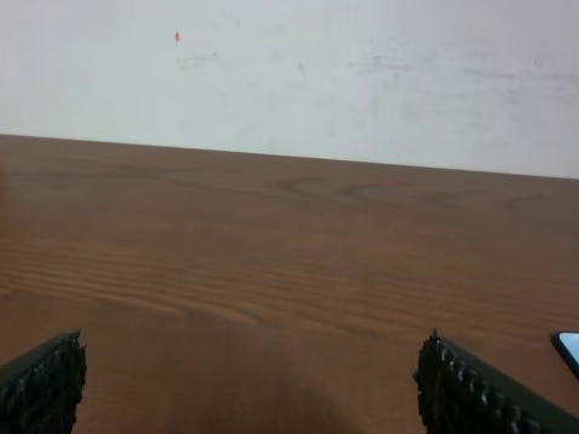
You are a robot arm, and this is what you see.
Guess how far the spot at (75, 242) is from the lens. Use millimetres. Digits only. 387
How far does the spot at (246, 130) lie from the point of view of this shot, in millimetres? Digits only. 604
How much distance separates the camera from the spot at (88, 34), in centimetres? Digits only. 54.0
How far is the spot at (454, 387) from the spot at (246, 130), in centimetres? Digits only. 55.7
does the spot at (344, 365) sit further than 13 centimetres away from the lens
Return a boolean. True
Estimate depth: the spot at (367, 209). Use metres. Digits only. 0.495
